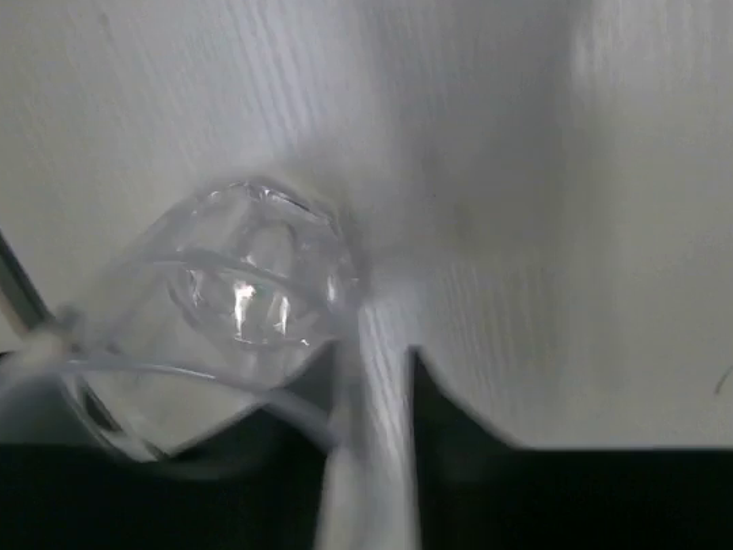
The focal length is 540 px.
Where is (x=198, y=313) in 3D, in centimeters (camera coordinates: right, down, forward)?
(-6.1, 1.4, 19.8)

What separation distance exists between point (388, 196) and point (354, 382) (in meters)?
0.075

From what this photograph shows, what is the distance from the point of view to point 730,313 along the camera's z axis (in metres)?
0.155

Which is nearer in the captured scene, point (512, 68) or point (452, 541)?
point (452, 541)

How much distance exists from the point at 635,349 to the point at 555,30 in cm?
10.1

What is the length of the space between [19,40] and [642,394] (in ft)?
0.759

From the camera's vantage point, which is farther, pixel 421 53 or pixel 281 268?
pixel 281 268

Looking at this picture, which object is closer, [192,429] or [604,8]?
[604,8]

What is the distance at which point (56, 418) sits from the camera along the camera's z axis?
0.245 m

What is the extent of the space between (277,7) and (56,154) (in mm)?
96

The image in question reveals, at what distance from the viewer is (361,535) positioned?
0.241 meters

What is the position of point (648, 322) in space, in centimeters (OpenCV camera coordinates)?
(8.9, 1.5, 16.3)

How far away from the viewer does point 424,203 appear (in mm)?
163

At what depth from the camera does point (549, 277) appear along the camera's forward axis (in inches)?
6.47

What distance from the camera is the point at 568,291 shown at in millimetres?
165

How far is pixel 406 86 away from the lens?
0.150m

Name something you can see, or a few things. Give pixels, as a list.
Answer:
- clear cup (236, 296)

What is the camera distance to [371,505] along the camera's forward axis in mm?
231
